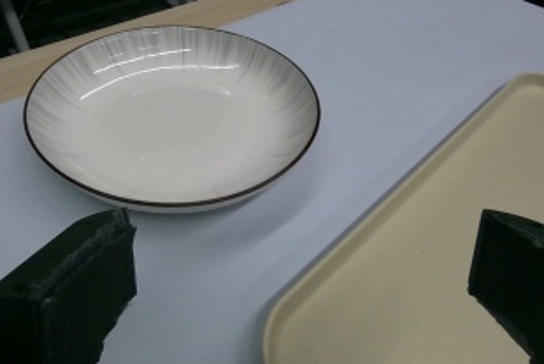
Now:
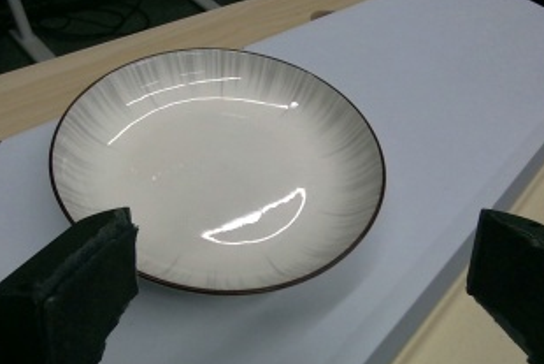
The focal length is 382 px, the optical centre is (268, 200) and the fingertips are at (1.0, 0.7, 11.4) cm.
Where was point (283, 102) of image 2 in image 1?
[238, 69]
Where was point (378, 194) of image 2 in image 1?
[310, 135]
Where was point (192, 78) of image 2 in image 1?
[155, 50]
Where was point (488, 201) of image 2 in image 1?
[427, 145]
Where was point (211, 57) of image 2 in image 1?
[172, 33]
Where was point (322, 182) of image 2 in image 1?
[269, 132]
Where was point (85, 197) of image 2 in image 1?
[57, 144]
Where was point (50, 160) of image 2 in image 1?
[25, 111]
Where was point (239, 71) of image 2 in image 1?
[198, 44]
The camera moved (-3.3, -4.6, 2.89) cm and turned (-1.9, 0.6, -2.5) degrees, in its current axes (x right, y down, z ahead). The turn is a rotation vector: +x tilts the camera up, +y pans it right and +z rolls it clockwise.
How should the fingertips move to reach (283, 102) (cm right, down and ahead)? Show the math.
In image 1: (238, 69)
Lens distortion: small
Corrected for the turn = (238, 69) rotated by (1.9, -0.6, 2.5) degrees = (240, 53)
Disparity in y = 53 − 102 = -49 px
Pixels from centre = 53 − 200 = -147 px
Depth = (focal length × move down − pixels from centre × move ahead) ÷ disparity = (382 × (-4.6) − (-147) × 2.89) ÷ (-49) = (-1757.2 − (-424.83)) ÷ (-49) = -1332.37 ÷ (-49) = 27.2 cm
Right of the camera = (x − centre x) × depth ÷ focal length = (283 − 268) × 27.2 ÷ 382 = 1.1 cm
Down from the camera = (y − centre y) × depth ÷ focal length = (102 − 200) × 27.2 ÷ 382 = -7.0 cm
From the fingertips = (right, down, depth) − fingertips = (1.1, -7.0, 27.2) − (1.0, 0.7, 11.4) = (0.1, -7.7, 15.8) cm
Would closing now pinch that exact spot? no
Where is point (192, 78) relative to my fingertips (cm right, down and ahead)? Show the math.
In image 1: (155, 50)
Lens distortion: small
Corrected for the turn = (155, 50) rotated by (1.9, -0.6, 2.5) degrees = (156, 30)
Disparity in y = 30 − 78 = -48 px
Pixels from centre = 30 − 200 = -170 px
Depth = (focal length × move down − pixels from centre × move ahead) ÷ disparity = (382 × (-4.6) − (-170) × 2.89) ÷ (-48) = (-1757.2 − (-491.3)) ÷ (-48) = -1265.9 ÷ (-48) = 26.4 cm
Right of the camera = (x − centre x) × depth ÷ focal length = (192 − 268) × 26.4 ÷ 382 = -5.3 cm
Down from the camera = (y − centre y) × depth ÷ focal length = (78 − 200) × 26.4 ÷ 382 = -8.4 cm
From the fingertips = (right, down, depth) − fingertips = (-5.3, -8.4, 26.4) − (1.0, 0.7, 11.4) = (-6.3, -9.1, 15.0) cm
Would closing now pinch that exact spot? no
